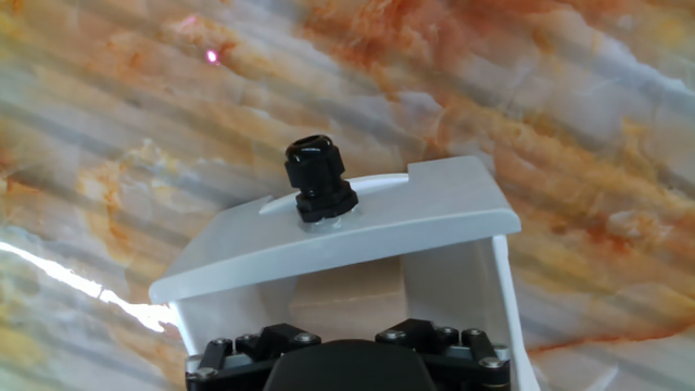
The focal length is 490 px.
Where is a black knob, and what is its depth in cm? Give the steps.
Pixel: (327, 199)
Edge pixels: (305, 138), (331, 216)
Size in the image = √((331 - 305)² + (216 - 138)²) = 82 px
Actual size ≈ 3.7 cm
Distance from the camera = focal length × actual size / size in the image = 490 × 3.7 / 82 = 22.1 cm
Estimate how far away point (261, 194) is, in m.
0.307
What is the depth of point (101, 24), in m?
0.276
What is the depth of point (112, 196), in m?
0.315
